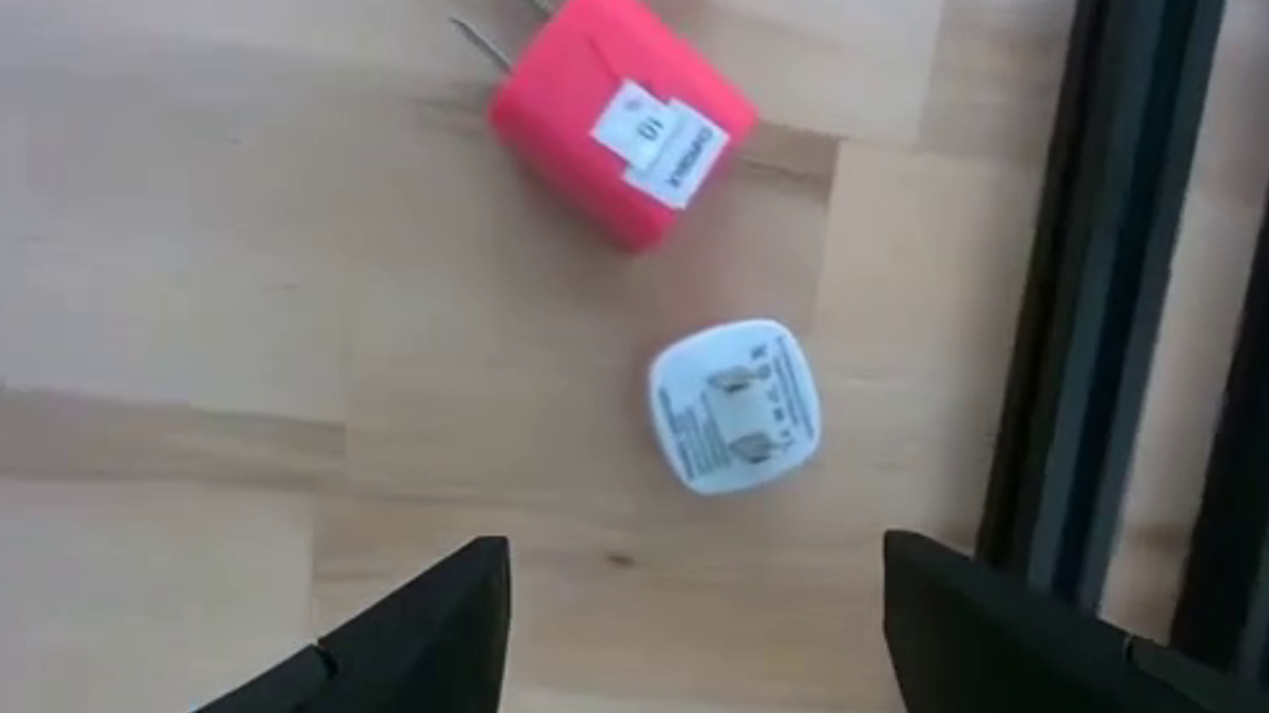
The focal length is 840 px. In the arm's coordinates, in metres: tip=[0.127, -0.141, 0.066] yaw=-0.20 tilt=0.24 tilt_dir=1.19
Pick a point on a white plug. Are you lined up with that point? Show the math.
White plug: at (737, 409)
Spot straight below the gripper: (666, 477)
Offset right in the image: about 0.010 m
Offset up in the image: about 0.018 m
Image right, in the arm's axes = (cos(yaw), sin(yaw)) = (cos(-0.20), sin(-0.20)) = (0.980, -0.199)
Image up, in the arm's axes = (-sin(yaw), cos(yaw)) = (0.199, 0.980)
Move = offset right * image right + offset up * image up = 0.010 * (0.980, -0.199) + 0.018 * (0.199, 0.980) = (0.013, 0.016) m
Goal = tip + move = (0.127, -0.141) + (0.013, 0.016) = (0.140, -0.125) m
Length of the move = sqrt(0.013^2 + 0.016^2) = 0.021 m
Lined up (within 0.02 m)? 0.021 >= 0.02, so no
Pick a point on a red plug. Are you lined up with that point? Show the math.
Red plug: at (621, 111)
Spot straight below the gripper: (666, 477)
Offset right in the image: about -0.011 m
Offset up in the image: about 0.070 m
Image right, in the arm's axes = (cos(yaw), sin(yaw)) = (cos(-0.20), sin(-0.20)) = (0.980, -0.199)
Image up, in the arm's axes = (-sin(yaw), cos(yaw)) = (0.199, 0.980)
Move = offset right * image right + offset up * image up = -0.011 * (0.980, -0.199) + 0.070 * (0.199, 0.980) = (0.003, 0.071) m
Goal = tip + move = (0.127, -0.141) + (0.003, 0.071) = (0.130, -0.070) m
Length of the move = sqrt(0.003^2 + 0.071^2) = 0.071 m
Lined up (within 0.02 m)? 0.071 >= 0.02, so no
